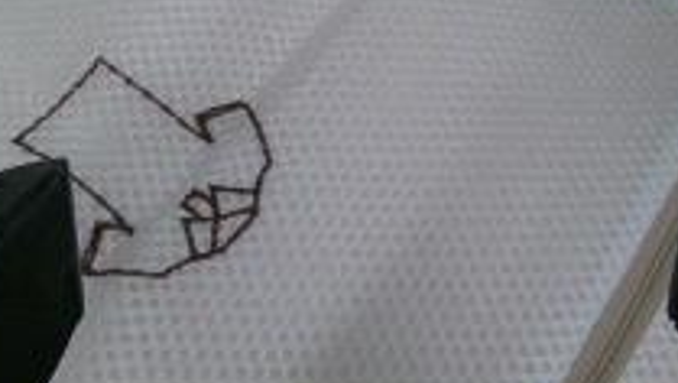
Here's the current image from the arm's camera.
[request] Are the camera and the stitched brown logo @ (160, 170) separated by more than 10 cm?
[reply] Yep.
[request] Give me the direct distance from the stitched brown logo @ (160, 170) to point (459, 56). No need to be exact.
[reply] That's roughly 9 cm.
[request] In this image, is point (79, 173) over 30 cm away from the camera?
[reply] Nope.
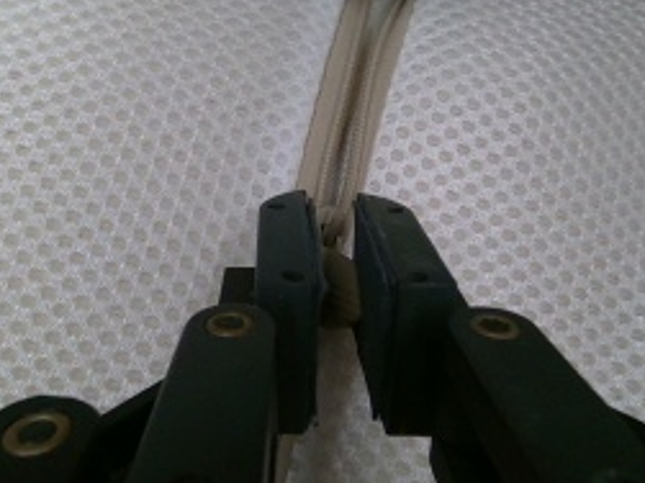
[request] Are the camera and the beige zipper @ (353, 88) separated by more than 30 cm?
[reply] Nope.
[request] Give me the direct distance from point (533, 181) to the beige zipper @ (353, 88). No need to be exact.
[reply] That's roughly 5 cm.
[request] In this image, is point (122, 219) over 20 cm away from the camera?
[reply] Nope.
